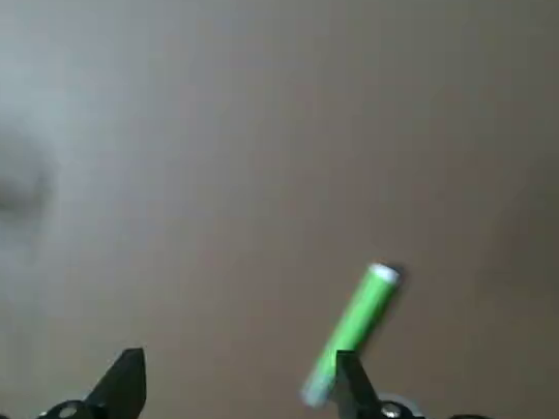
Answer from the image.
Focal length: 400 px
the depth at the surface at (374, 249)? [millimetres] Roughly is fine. 289
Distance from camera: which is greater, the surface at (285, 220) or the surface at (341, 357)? surface at (285, 220)
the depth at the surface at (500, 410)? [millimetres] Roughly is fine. 304
